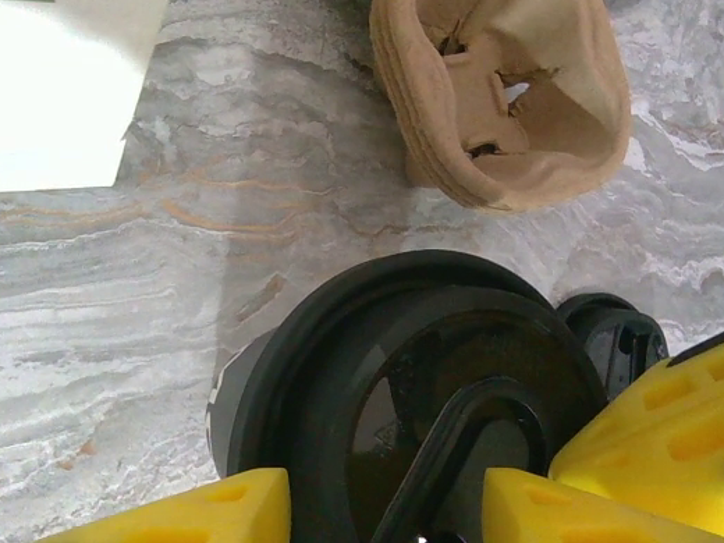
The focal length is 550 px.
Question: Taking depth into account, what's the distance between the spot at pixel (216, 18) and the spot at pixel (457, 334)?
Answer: 17.6cm

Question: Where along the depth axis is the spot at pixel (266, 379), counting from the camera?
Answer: 9.9cm

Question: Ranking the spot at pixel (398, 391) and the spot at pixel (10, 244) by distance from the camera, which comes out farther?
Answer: The spot at pixel (10, 244)

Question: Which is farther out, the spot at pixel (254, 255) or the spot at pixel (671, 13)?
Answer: The spot at pixel (671, 13)

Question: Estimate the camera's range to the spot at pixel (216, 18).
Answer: 21.9cm

